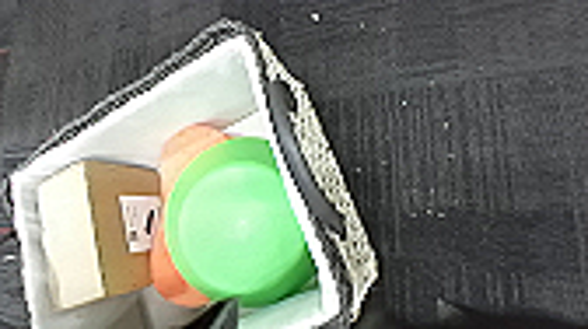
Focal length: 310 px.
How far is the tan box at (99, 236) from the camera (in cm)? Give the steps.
Physical size ≈ 16.5 cm
Edge pixels: (99, 162), (99, 295)
Apparent size = 295 − 162 = 133 px
Distance = focal length × physical size ÷ apparent size = 310 × 16.5 ÷ 133 = 38.5 cm
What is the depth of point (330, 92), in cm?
42.7
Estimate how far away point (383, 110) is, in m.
0.397
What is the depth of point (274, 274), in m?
0.300
